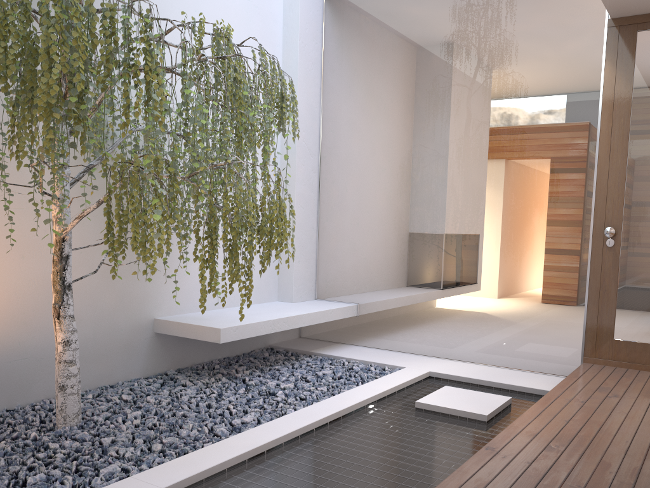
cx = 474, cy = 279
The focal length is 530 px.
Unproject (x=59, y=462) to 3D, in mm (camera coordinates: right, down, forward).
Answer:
(-1892, 835, 2448)

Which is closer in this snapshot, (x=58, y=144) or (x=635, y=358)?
(x=58, y=144)

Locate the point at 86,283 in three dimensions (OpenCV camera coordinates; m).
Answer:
(-2.49, 0.02, 3.41)

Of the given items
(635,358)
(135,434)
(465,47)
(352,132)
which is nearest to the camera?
(135,434)

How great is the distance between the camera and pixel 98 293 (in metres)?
3.49

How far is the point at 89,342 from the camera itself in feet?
11.4

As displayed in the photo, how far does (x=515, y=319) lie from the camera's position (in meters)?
4.21

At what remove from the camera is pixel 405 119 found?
453 centimetres

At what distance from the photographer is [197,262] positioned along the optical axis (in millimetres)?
4115

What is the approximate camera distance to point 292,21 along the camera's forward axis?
15.1 feet

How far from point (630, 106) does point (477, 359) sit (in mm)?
2227

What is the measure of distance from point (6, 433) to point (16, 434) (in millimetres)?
89

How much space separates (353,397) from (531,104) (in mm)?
2465

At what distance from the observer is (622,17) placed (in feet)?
12.2

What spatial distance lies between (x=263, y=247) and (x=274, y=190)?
38 centimetres

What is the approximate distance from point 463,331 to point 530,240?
942 millimetres

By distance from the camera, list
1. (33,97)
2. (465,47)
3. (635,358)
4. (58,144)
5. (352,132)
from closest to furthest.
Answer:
1. (33,97)
2. (58,144)
3. (635,358)
4. (465,47)
5. (352,132)

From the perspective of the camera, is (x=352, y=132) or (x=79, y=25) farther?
(x=352, y=132)

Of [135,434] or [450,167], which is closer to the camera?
[135,434]

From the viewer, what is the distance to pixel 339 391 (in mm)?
3659

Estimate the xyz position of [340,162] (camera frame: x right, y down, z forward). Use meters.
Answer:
(-1.24, -1.06, 4.85)

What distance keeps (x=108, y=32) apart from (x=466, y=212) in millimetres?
2745

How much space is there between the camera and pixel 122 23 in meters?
2.08
